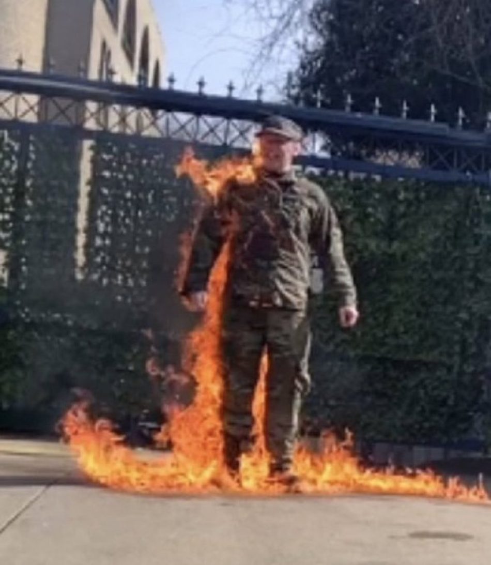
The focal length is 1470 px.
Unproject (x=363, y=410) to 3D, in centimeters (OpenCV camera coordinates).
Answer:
(86, 94, 1078)

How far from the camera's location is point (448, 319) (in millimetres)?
10633

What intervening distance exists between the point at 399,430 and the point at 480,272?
4.27ft

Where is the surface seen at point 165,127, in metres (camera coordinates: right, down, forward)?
(-0.58, -1.13, 10.73)

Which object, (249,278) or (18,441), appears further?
(18,441)

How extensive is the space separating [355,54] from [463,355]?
192 inches

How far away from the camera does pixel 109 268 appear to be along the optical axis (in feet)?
35.2

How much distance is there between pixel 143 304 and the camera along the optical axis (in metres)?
10.7

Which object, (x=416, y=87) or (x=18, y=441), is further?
(x=416, y=87)

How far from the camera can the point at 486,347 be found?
35.0 ft

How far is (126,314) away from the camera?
35.2 feet

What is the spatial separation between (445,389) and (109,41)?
47.3 ft

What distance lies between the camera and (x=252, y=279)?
24.6 feet

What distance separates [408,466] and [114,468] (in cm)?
328

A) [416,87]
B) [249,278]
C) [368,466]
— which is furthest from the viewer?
[416,87]

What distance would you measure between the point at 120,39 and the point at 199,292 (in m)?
19.1

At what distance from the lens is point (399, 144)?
1088cm

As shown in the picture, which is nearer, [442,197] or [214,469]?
[214,469]

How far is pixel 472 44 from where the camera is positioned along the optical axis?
13.2m

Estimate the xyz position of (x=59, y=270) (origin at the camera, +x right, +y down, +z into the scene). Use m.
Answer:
(-1.36, -0.09, 10.71)

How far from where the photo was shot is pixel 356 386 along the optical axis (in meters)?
10.7

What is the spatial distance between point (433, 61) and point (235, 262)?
270 inches

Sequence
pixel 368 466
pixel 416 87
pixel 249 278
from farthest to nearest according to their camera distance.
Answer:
pixel 416 87 → pixel 368 466 → pixel 249 278
